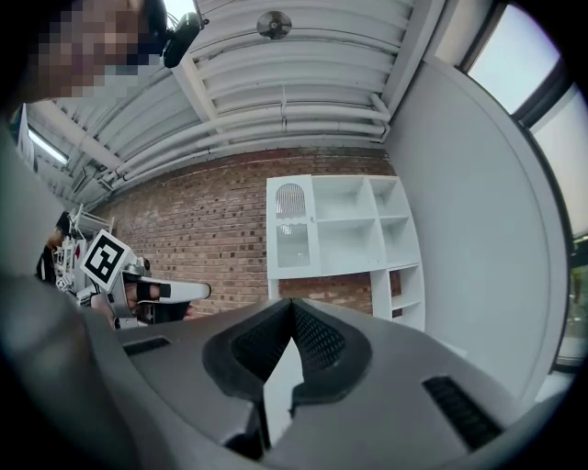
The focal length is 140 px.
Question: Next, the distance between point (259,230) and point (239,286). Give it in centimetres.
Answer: Around 48.3 cm

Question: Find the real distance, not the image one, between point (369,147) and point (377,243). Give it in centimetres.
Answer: Around 125.8 cm

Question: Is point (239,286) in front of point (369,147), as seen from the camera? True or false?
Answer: True

